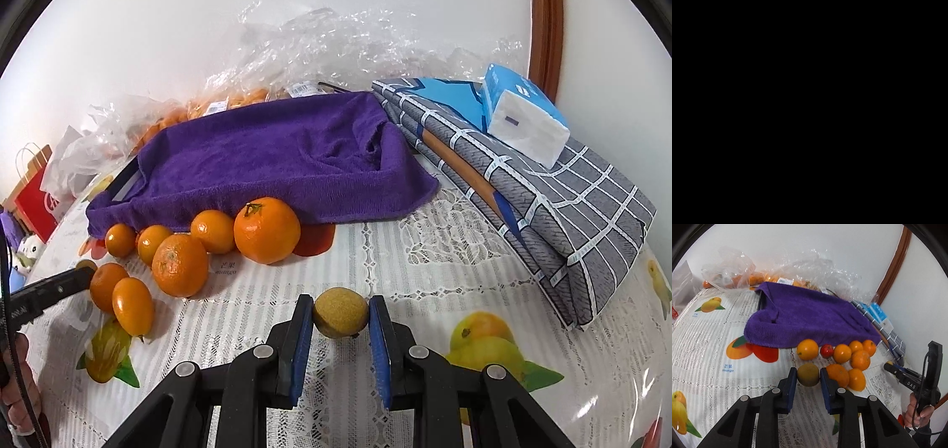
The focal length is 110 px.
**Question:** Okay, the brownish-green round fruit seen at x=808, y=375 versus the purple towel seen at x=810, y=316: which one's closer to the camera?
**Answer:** The brownish-green round fruit.

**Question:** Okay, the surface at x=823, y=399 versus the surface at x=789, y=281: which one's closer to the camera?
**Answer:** The surface at x=823, y=399.

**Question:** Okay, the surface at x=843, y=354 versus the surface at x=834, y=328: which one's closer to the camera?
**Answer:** The surface at x=843, y=354.

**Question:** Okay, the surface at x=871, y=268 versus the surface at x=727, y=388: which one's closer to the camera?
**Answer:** The surface at x=727, y=388.

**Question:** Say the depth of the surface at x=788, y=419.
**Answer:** Around 95 mm.

